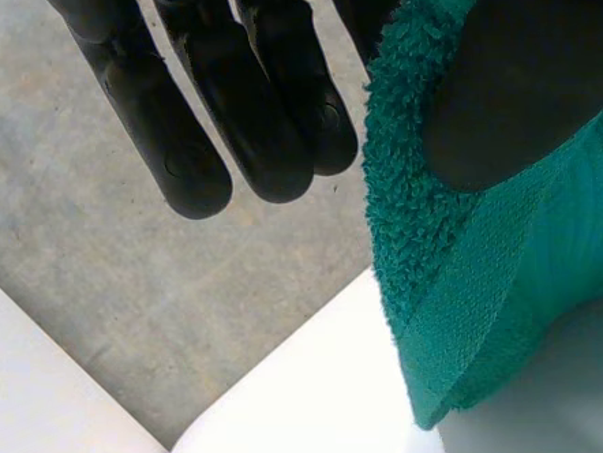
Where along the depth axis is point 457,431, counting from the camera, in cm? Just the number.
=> 29.1
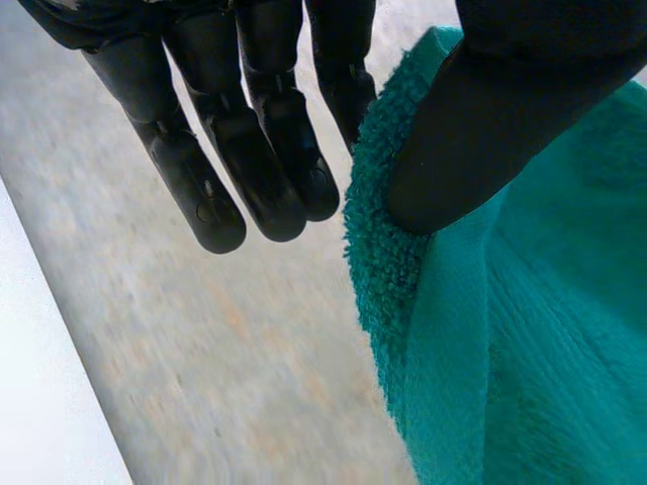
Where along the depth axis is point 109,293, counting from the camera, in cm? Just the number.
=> 61.8
